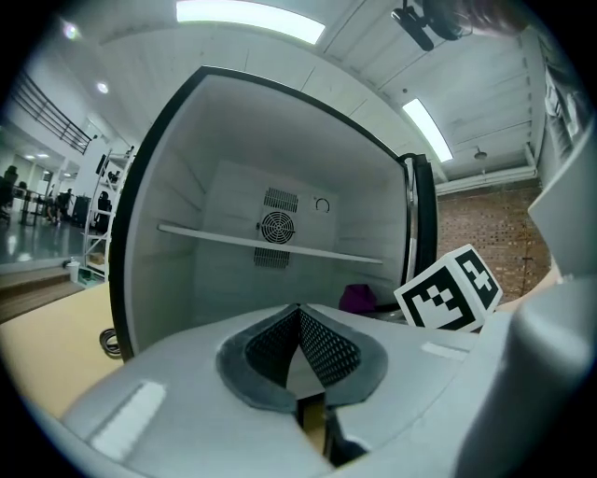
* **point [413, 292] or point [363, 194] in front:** point [413, 292]
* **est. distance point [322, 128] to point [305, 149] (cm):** 6.1
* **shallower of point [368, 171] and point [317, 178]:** point [368, 171]
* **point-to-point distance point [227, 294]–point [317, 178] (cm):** 35.6
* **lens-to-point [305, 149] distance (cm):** 24.3
